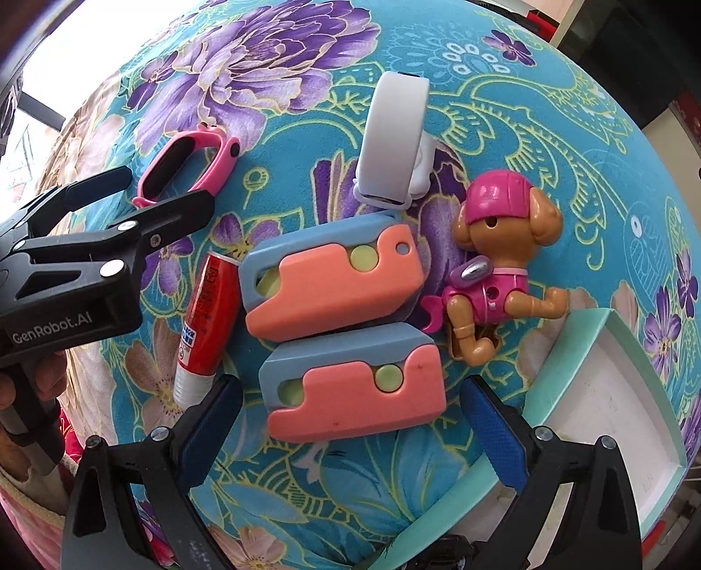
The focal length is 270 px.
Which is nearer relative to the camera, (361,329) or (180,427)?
(180,427)

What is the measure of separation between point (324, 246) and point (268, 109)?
0.101 metres

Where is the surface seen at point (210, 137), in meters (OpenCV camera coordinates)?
(-0.075, -0.089, 0.112)

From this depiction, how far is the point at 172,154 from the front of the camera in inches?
4.37

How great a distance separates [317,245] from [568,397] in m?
0.145

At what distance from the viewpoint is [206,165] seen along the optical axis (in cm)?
12.3

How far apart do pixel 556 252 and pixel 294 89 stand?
0.173 metres

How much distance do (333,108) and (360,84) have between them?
0.083 feet

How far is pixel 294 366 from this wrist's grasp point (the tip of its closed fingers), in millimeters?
40

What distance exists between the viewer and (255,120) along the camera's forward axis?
0.122 m

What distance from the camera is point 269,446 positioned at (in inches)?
4.43

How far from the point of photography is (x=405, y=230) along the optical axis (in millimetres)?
97

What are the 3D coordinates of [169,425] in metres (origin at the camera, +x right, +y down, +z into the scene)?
(-0.104, 0.071, 0.117)

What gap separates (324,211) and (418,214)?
0.043 m

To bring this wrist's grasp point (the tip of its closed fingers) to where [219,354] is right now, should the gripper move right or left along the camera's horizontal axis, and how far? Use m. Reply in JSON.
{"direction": "left", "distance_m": 0.057}

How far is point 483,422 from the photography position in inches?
3.38

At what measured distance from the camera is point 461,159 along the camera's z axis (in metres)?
0.113

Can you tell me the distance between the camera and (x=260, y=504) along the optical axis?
0.110 metres

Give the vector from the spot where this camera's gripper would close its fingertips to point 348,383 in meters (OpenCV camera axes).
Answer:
(-0.001, -0.007, -0.034)

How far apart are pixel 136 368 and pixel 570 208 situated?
266 mm

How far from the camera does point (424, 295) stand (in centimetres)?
11.3

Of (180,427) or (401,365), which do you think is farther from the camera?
(401,365)

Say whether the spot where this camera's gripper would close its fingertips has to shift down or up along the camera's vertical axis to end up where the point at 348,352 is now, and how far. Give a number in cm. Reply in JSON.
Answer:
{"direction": "up", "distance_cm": 1.8}

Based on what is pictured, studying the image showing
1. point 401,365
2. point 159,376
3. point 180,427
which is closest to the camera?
point 180,427

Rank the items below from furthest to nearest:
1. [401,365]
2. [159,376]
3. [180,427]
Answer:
[159,376] > [401,365] > [180,427]

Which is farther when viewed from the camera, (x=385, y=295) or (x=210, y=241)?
(x=210, y=241)

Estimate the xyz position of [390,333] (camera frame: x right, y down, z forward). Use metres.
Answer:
(0.015, 0.012, 0.099)
